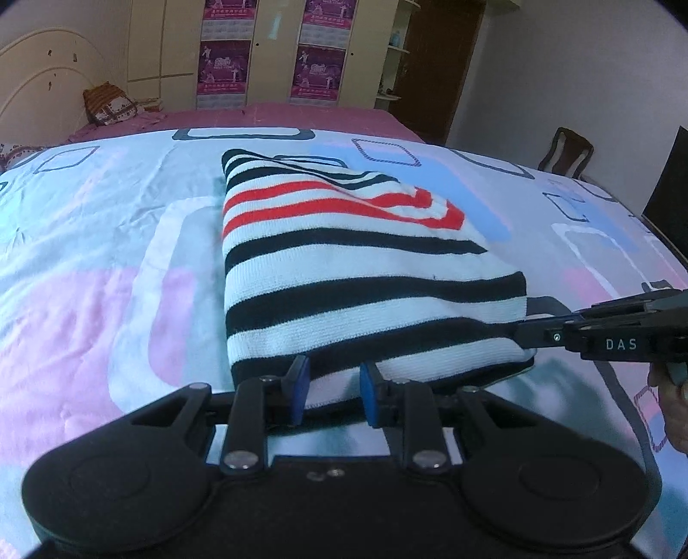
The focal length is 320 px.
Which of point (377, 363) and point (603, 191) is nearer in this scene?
point (377, 363)

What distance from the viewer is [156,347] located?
6.76 inches

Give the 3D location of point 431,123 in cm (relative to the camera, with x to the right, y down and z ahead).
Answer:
(105.9, -189.5, 314.5)

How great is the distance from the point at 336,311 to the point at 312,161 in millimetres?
330

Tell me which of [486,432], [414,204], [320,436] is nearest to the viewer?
[486,432]

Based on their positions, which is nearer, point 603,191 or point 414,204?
point 414,204

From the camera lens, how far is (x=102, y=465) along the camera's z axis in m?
0.046

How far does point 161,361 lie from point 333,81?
2704mm

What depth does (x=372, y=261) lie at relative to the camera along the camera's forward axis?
19.3cm

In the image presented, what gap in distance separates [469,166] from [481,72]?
3.246m

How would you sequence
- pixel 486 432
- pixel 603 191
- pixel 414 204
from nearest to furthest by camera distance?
1. pixel 486 432
2. pixel 414 204
3. pixel 603 191

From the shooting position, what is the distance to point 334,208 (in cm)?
23.0

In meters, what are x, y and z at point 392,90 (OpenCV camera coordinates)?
(0.550, -2.040, 2.744)

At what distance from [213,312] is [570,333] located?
0.232 metres

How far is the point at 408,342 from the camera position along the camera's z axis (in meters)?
0.163

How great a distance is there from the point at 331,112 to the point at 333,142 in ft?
4.743

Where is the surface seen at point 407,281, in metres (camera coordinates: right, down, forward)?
(0.041, -0.006, 0.187)

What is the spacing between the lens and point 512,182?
581 millimetres

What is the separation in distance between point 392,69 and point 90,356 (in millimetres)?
3316

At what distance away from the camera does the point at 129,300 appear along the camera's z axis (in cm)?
19.1

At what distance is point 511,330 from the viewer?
0.191 meters

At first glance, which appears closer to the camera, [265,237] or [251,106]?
[265,237]

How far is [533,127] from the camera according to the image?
2.207 metres
